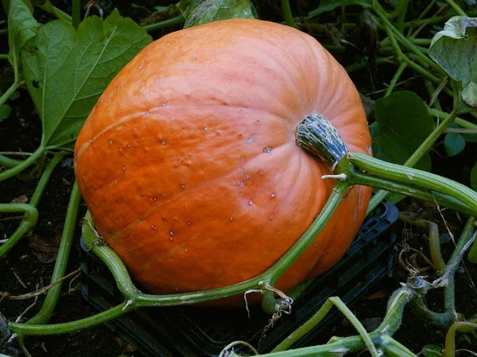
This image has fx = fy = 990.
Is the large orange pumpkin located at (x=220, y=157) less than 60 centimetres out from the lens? no
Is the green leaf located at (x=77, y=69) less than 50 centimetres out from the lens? no
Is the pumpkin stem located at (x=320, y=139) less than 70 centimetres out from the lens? no
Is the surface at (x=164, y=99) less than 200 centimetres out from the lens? yes
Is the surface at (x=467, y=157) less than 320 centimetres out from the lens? yes
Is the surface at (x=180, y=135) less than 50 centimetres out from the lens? no
